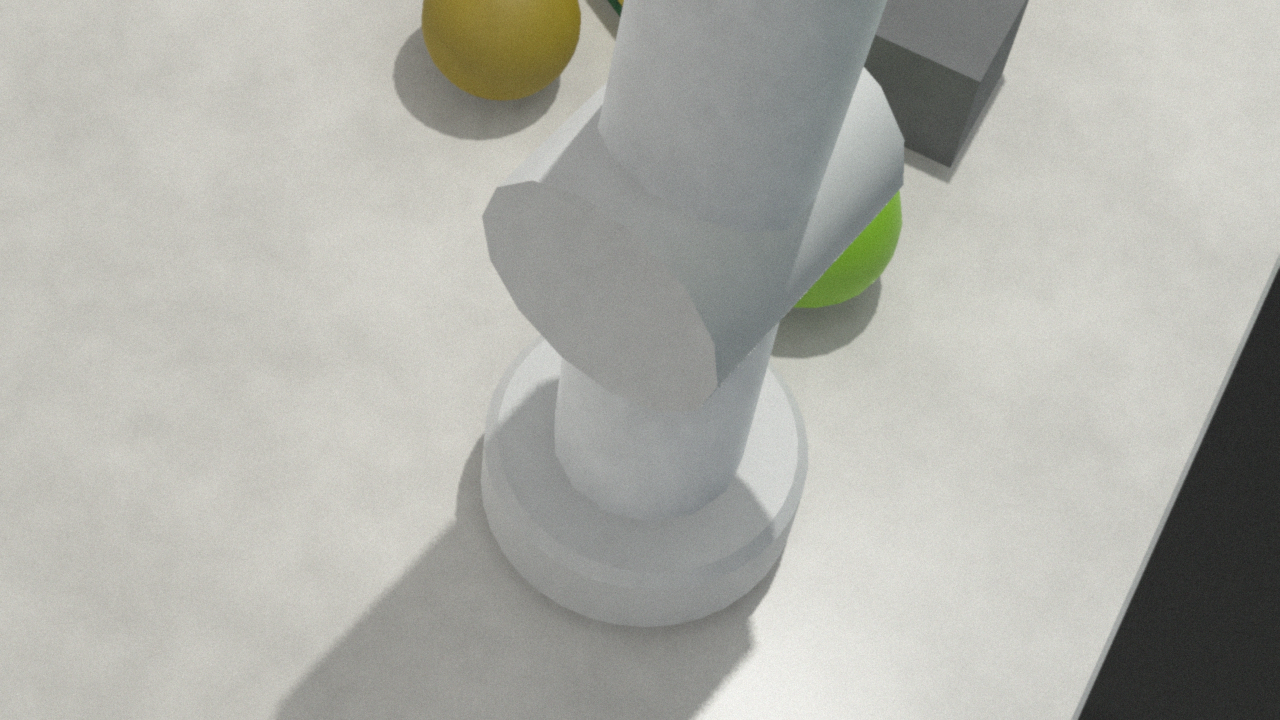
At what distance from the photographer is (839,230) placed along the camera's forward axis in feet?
2.110

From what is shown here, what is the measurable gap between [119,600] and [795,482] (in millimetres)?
216

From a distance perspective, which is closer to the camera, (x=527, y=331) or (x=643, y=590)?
(x=643, y=590)

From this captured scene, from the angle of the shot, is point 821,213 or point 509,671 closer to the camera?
point 821,213

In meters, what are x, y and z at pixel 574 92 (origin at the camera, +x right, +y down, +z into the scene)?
(-0.024, -0.098, 0.879)

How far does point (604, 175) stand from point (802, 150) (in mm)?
52

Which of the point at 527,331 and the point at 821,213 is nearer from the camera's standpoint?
the point at 821,213

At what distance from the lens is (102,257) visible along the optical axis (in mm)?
823

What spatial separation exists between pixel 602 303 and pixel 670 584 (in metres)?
0.139

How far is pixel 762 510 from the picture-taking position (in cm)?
75.7

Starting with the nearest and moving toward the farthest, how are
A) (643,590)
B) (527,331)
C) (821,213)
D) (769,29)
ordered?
1. (769,29)
2. (821,213)
3. (643,590)
4. (527,331)

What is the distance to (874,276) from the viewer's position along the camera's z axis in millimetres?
815

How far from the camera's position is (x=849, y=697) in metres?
0.765

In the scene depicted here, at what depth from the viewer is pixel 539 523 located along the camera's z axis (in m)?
0.747

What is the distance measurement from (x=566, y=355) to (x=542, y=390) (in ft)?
0.344

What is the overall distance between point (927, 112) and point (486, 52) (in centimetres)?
15.9

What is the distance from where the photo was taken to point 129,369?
801 mm

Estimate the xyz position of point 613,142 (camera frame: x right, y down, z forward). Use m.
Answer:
(-0.007, -0.055, 0.610)

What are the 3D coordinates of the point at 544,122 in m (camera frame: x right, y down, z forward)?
(-0.035, -0.086, 0.870)

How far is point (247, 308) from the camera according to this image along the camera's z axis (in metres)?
0.818

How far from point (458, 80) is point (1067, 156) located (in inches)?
8.87

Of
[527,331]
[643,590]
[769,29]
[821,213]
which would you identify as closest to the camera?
[769,29]

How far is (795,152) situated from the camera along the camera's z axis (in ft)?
1.932
